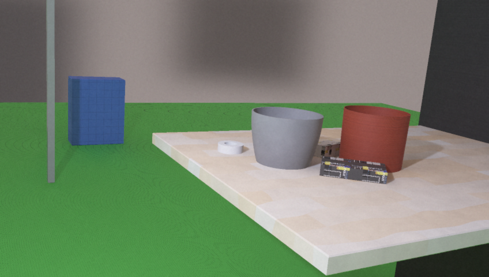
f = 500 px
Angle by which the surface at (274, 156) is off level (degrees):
76
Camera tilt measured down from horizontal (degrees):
12
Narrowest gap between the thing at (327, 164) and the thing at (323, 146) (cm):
7.4
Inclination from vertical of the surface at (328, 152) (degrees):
0
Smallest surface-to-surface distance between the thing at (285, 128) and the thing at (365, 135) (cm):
6.0
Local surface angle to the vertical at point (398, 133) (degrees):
1
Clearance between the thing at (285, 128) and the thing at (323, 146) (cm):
4.4
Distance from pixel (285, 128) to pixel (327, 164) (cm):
11.8
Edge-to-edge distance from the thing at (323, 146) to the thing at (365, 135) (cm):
1.5
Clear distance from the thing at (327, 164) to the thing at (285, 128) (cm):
1.8
